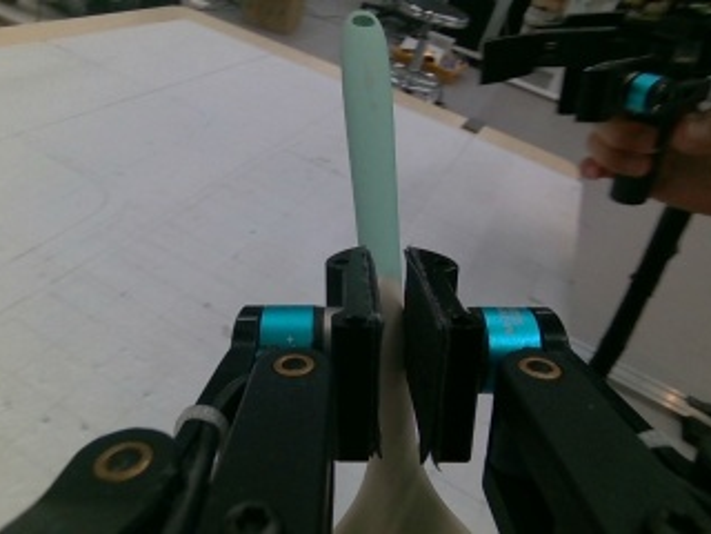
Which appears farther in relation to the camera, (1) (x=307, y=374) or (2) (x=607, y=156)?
(2) (x=607, y=156)

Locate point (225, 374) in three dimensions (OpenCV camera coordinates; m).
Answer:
(-0.020, 0.017, 0.074)

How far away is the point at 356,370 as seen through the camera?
0.251ft

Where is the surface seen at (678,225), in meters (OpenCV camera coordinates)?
(0.230, -0.029, 0.349)

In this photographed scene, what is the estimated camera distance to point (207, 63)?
48.6cm

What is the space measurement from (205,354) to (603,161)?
0.27 m

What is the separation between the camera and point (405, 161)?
42.6cm

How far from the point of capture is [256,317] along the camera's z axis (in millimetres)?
82

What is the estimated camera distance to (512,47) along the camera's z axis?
0.28 m

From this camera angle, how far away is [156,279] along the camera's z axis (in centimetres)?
24.7

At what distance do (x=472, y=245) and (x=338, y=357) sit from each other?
0.938 ft

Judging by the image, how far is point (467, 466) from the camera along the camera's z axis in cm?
21.0

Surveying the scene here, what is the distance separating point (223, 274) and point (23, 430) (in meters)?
0.12

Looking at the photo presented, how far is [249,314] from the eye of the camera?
8.3 centimetres

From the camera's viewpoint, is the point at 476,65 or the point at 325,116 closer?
the point at 325,116

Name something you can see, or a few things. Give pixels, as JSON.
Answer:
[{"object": "utensil", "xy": [374, 134]}]

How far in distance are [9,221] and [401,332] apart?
0.824 feet

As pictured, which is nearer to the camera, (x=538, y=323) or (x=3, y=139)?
(x=538, y=323)
